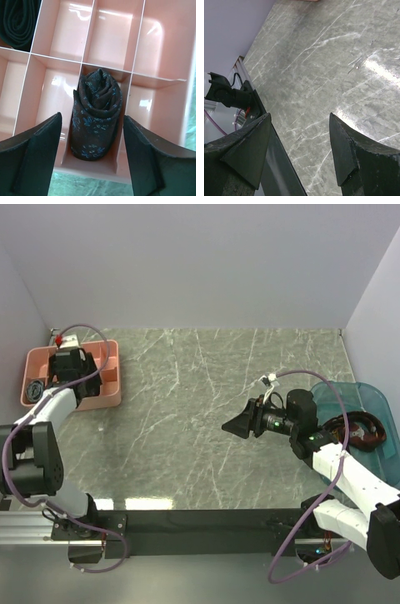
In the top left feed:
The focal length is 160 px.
The camera's distance to the pink organiser at 164,61 comes out to 23.9 cm.
The point at 2,74 is at a depth of 24.1 cm.
Looking through the camera, the point at 47,53 is about 24.2 cm away.
The vector from the pink organiser at 164,61 to the point at 47,53 has a length of 17.7 cm.
The image puts the point at 48,28 at a depth of 22.6 cm.
The distance between the lens and the point at 160,132 is 21.2 cm.
From the viewpoint of this photo, the point at 181,56 is 19.5 cm away.
